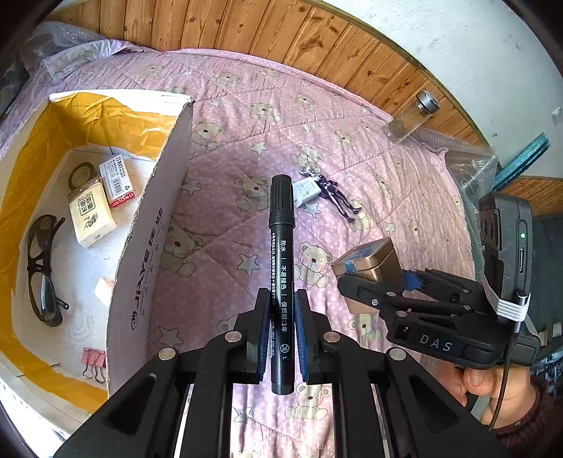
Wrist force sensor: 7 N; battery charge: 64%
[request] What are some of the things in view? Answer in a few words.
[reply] A marker, sunglasses, small boxes, a glass jar and a gripper
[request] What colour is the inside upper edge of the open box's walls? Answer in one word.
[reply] Yellow
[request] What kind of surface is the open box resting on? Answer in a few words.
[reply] Pink quilted fabric with teddy bears
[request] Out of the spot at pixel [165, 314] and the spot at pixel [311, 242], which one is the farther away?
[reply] spot at pixel [311, 242]
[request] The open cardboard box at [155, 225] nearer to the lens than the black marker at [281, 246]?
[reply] no
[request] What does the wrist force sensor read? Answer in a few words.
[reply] 7 N
